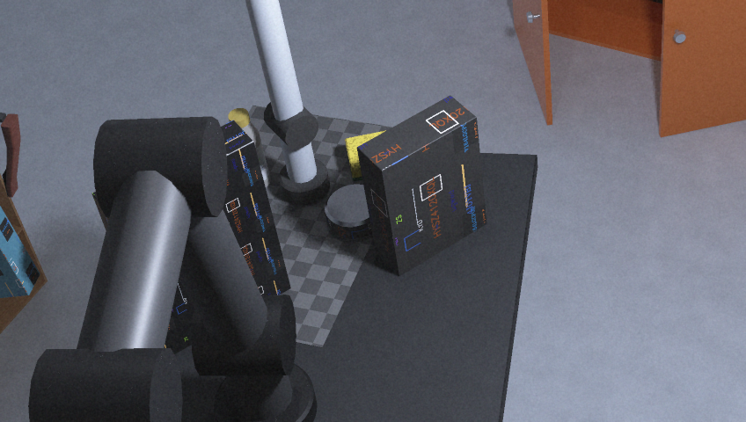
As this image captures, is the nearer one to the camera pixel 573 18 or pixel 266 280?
pixel 266 280

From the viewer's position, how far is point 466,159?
74.78 inches

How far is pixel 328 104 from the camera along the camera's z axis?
361.0 centimetres

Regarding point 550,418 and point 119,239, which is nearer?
point 119,239

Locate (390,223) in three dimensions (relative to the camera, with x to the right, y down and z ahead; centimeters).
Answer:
(2.3, 1.7, 188.5)

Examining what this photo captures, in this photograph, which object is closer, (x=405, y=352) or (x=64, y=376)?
(x=64, y=376)

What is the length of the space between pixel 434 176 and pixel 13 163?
1.795ft

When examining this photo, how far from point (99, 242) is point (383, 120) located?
76.4cm

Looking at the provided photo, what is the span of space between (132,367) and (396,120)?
7.792 ft

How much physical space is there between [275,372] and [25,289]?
14.82 inches

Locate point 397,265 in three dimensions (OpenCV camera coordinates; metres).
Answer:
(0.033, 0.075, 1.945)

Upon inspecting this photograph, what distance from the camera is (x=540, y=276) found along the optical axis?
3122mm

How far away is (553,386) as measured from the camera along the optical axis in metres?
2.911

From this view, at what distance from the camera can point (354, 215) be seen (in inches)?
78.91

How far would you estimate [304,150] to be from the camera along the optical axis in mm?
2024

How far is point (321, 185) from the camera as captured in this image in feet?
6.777

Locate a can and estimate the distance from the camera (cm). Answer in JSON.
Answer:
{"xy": [348, 213], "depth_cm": 200.9}

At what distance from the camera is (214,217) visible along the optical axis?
144.6cm
